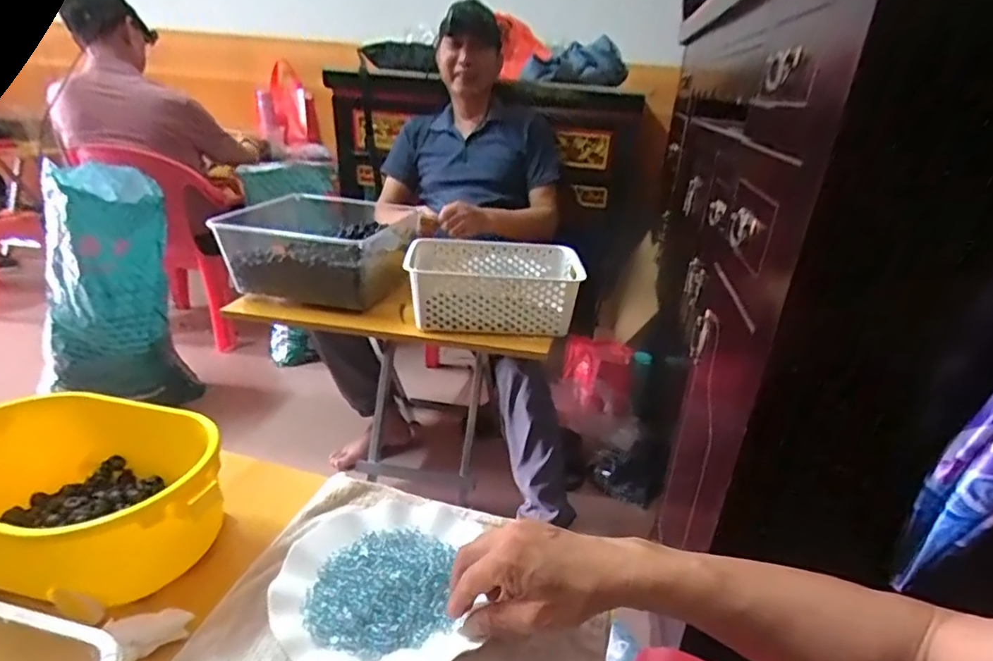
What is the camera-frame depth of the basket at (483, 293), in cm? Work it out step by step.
Opposite edges: (402, 267), (586, 277)
Actual size across the line of sight ≈ 34.1 cm
Apparent size = √((586 - 402)² + (277 - 267)²) = 184 px
Focal length ≈ 560 px
Distance from the camera = focal length × actual size / apparent size = 560 × 34.1 / 184 = 103.8 cm
